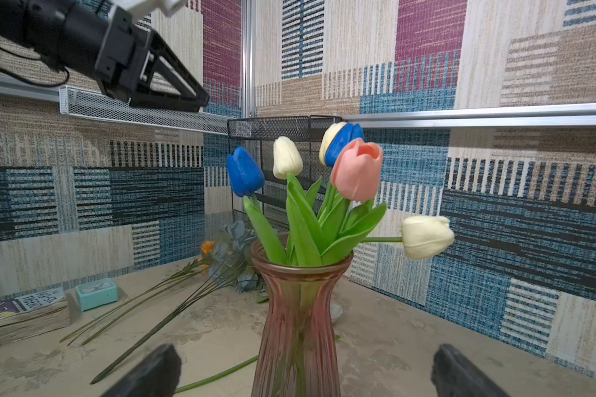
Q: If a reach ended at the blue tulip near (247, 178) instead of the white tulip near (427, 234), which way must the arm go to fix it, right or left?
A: right
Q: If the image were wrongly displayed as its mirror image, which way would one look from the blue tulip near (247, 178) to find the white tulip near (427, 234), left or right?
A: left
